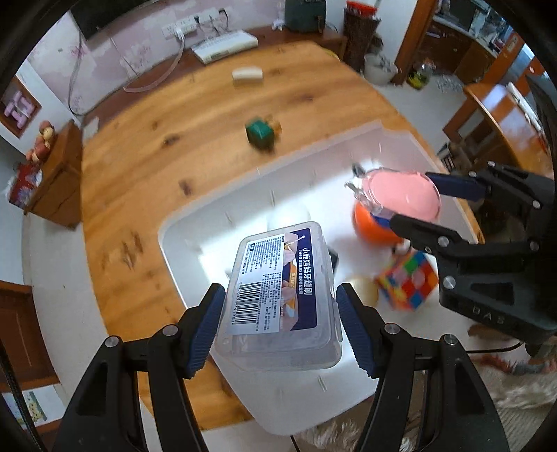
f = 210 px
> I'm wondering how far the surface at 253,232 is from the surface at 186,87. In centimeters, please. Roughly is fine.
37cm
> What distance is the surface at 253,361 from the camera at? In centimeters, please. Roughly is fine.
9cm
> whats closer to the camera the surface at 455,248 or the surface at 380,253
the surface at 455,248
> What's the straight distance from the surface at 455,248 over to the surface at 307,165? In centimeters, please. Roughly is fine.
18cm
